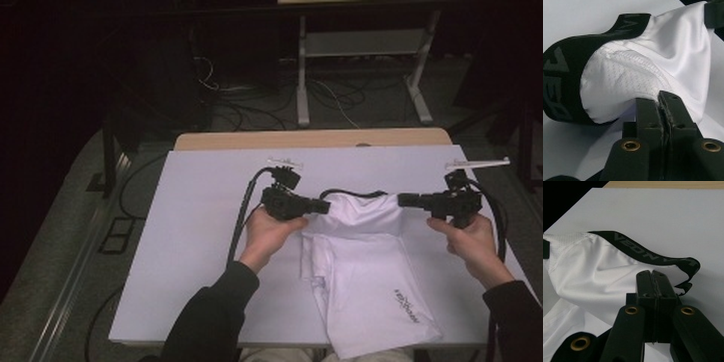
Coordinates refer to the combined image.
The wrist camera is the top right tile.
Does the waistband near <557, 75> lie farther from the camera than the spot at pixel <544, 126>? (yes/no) No.
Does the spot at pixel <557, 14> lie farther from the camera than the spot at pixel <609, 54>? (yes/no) Yes.
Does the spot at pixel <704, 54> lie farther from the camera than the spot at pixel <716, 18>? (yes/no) No.
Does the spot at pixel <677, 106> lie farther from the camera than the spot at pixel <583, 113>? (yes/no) No.
